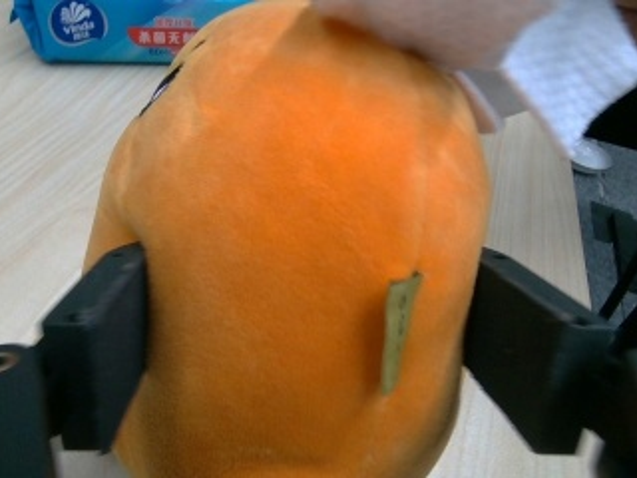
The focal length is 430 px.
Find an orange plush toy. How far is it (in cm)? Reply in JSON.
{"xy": [289, 247], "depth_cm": 7.2}
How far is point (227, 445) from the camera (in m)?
0.08
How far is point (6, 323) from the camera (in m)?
0.17
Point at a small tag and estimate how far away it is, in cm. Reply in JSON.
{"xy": [401, 331], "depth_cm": 7.3}
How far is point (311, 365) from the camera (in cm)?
7.3
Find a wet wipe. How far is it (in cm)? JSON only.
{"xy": [538, 50], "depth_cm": 10.2}
